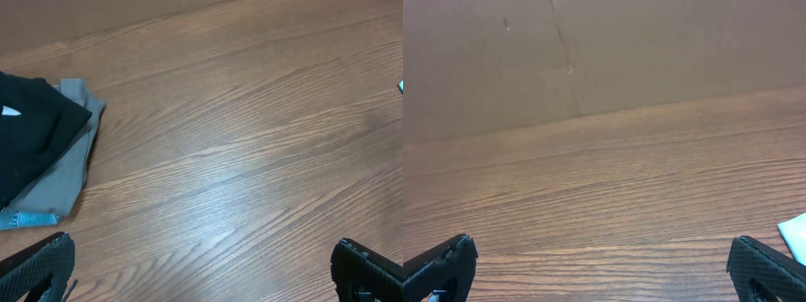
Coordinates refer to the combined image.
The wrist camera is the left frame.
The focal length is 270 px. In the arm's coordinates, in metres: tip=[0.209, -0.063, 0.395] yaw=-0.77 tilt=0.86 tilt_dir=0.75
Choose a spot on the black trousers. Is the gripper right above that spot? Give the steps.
Black trousers: pixel (3, 143)
Where the gripper would land: (188, 262)
Gap right in the picture ≈ -0.283 m
Gap up in the picture ≈ 0.160 m
Picture right, in the arm's axes = (cos(yaw), sin(yaw)) = (cos(-0.77), sin(-0.77)) = (0.718, -0.696)
Picture up, in the arm's axes = (-sin(yaw), cos(yaw)) = (0.696, 0.718)
Move = gap right * picture right + gap up * picture up = -0.283 * (0.718, -0.696) + 0.160 * (0.696, 0.718) = (-0.092, 0.312) m
New position = tip + move = (0.209, -0.063) + (-0.092, 0.312) = (0.117, 0.249) m
Distance to move = sqrt((-0.092)^2 + 0.312^2) = 0.325 m
Lined up (within 0.02 m)? 0.325 >= 0.02, so no
